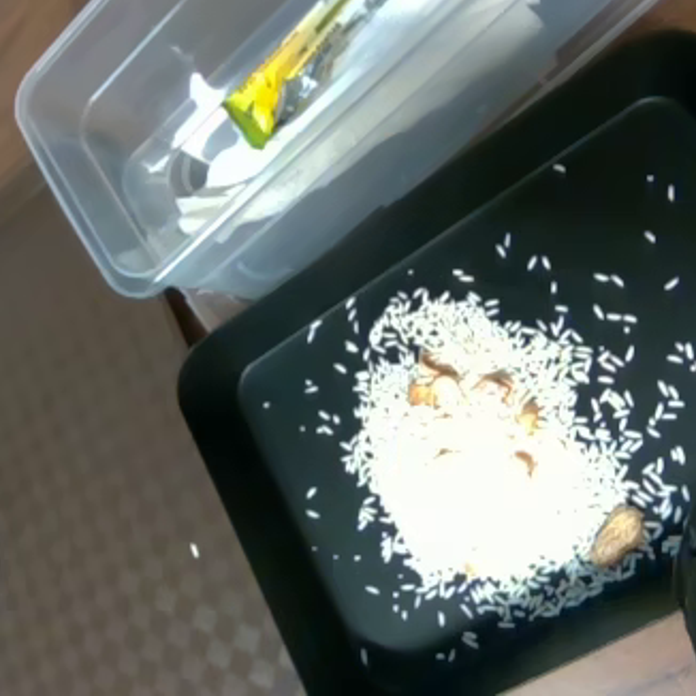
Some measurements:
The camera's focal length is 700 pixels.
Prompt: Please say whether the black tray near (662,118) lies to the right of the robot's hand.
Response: Yep

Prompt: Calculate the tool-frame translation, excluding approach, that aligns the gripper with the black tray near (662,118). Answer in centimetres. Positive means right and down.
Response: (14.5, -2.2)

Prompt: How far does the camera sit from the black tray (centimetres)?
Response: 30.0

